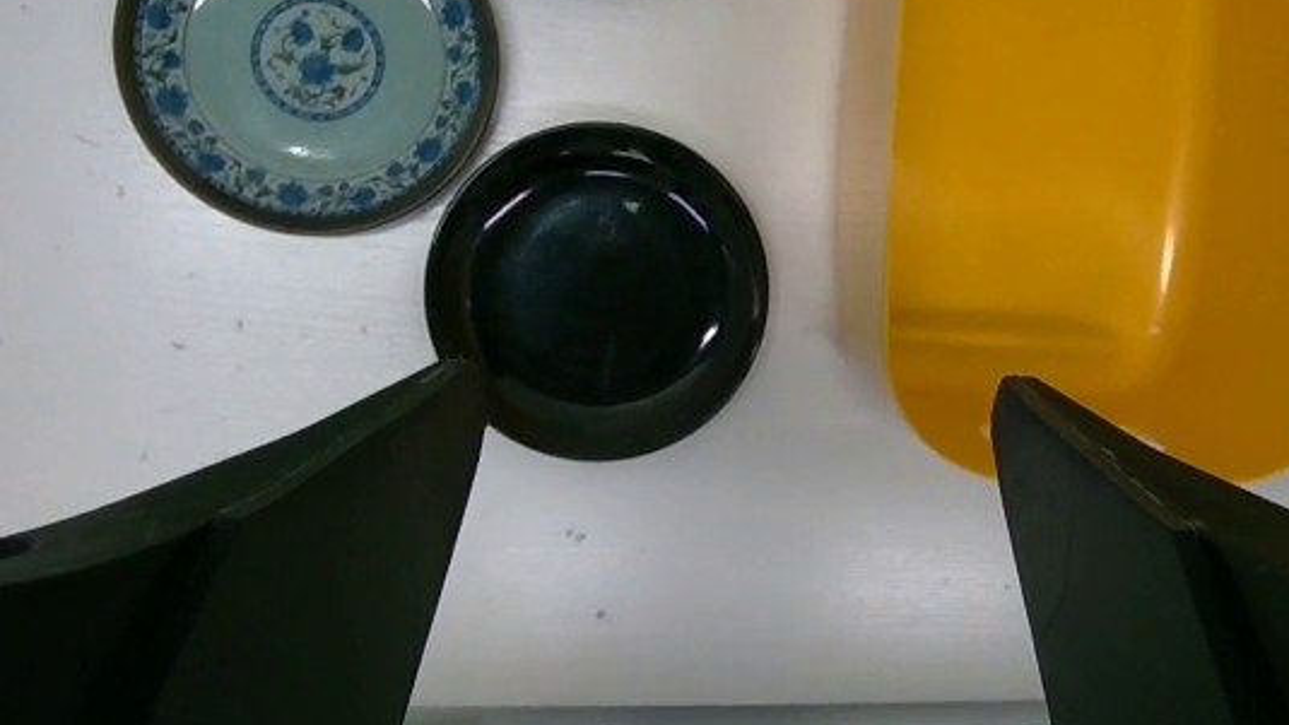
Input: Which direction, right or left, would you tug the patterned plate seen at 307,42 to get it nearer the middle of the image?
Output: Right
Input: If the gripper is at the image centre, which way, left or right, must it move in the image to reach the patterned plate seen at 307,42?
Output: Left
